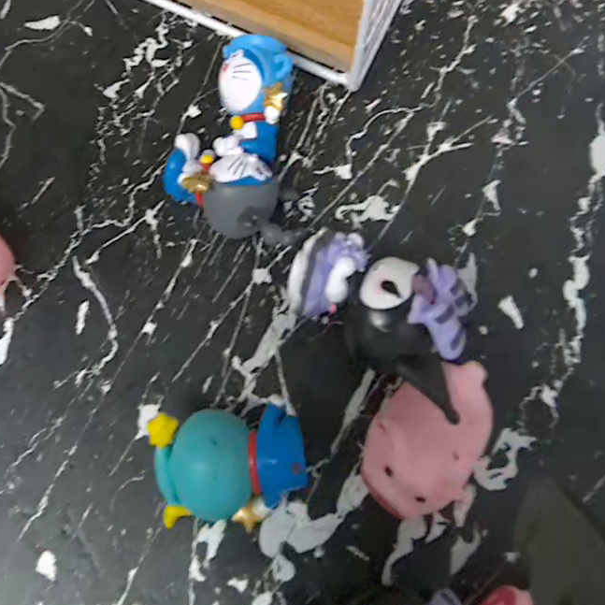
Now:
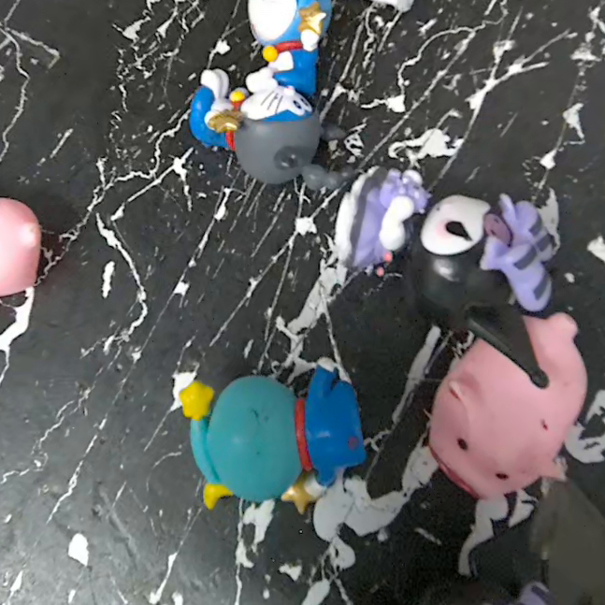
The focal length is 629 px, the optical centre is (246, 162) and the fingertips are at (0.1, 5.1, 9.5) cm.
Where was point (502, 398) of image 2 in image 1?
[422, 433]
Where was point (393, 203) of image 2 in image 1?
[338, 262]
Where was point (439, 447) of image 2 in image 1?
[369, 475]
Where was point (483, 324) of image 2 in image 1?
[409, 368]
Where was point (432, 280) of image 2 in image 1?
[368, 329]
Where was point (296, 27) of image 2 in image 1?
[261, 102]
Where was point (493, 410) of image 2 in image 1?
[414, 443]
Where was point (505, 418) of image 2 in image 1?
[424, 450]
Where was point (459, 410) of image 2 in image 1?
[387, 442]
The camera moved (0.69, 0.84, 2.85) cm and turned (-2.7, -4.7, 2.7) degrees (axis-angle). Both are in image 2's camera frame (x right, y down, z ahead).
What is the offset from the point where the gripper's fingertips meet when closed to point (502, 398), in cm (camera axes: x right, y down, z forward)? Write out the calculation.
Match in image 1: (422, 433)
Lens distortion: small
With the camera's turn undone = (422, 433) rotated by (2.7, 4.7, -2.7) degrees = (487, 396)
Parallax in x = 487 - 502 = -15 px
Pixels from centre = 487 - 246 = 241 px
Depth = (focal length * move right - pixels from centre * move ahead) / parallax = (629 * 0.69 - 241 * 2.85) / (-15) = (434.01 - 686.85) / (-15) = -252.84 / (-15) = 16.9 cm
Right of the camera ~ 6.9 cm
Down from the camera ~ 5.9 cm
Offset = (right, down, depth) - fingertips = (6.9, 5.9, 16.9) - (0.1, 5.1, 9.5) = (6.8, 0.8, 7.4) cm
If I closed now, would that point be between the fingertips? no
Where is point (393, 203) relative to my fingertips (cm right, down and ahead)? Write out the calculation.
Match in image 1: (338, 262)
Lens distortion: small, but non-square pixels can throw off triangulation
Estimated depth ~ 17.7 cm
Right of the camera = (x - centre x) * depth / focal length = (393 - 246) * 17.7 / 629 = 4.1 cm
Down from the camera = (y - centre y) * depth / focal length = (203 - 162) * 17.7 / 629 = 1.2 cm
Offset = (right, down, depth) - fingertips = (4.1, 1.2, 17.7) - (0.1, 5.1, 9.5) = (4.0, -3.9, 8.2) cm
If I closed now, would that point be between the fingertips? no
